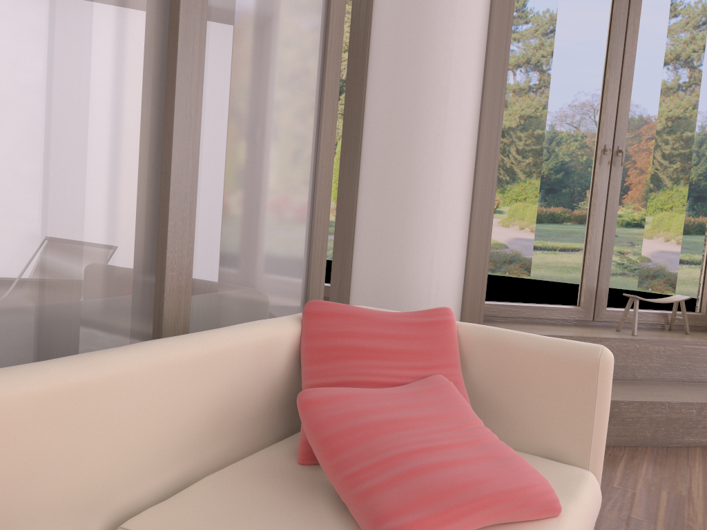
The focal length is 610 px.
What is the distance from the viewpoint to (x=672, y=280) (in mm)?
3936

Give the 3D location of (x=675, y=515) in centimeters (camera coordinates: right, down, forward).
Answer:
(125, 97, 238)

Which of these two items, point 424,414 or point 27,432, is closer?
point 27,432

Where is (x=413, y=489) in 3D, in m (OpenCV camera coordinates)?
(0.12, 0.45, 1.22)

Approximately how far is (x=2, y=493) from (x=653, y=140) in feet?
12.8

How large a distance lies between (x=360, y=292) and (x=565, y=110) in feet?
5.46

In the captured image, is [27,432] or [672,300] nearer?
[27,432]

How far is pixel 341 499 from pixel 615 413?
225cm

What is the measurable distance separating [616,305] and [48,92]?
3.51 metres

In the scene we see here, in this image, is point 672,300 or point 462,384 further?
point 672,300

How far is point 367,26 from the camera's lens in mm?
3350

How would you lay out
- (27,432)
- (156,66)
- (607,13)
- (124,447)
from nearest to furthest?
(27,432)
(124,447)
(156,66)
(607,13)

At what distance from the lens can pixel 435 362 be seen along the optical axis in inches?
68.3

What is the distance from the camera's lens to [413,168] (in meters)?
3.27

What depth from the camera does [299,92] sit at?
2.06m

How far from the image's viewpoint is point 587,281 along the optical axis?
380cm

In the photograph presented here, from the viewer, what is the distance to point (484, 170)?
10.5ft

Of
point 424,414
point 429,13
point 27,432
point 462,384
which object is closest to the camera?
point 27,432

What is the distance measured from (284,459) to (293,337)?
34 centimetres

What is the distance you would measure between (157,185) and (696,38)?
3.62m

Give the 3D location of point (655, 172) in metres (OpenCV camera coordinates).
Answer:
(1.89, -0.58, 3.84)

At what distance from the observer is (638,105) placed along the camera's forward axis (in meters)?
3.77

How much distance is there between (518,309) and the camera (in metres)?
3.73
